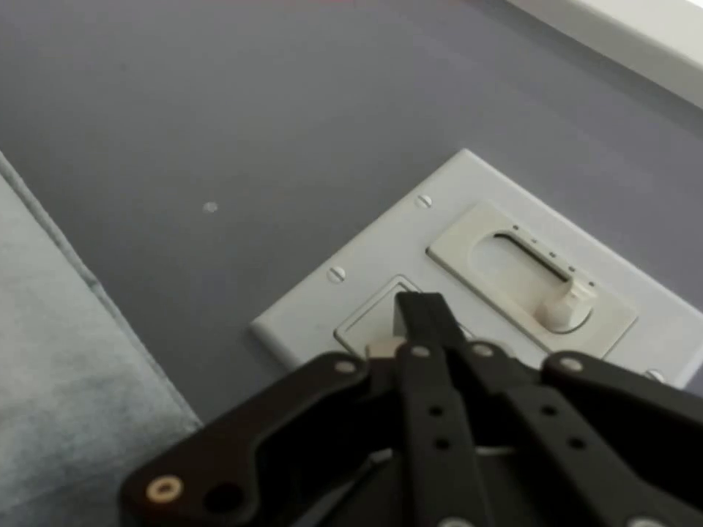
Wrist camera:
What is the distance between the camera and the point at [168, 337]? A rough figure will do. -> Roughly 18 centimetres
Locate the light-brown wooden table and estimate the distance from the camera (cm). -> I can't see the light-brown wooden table here.
Okay, the slider dimmer versus the point at [166, 148]: which one's closer to the camera? -> The slider dimmer
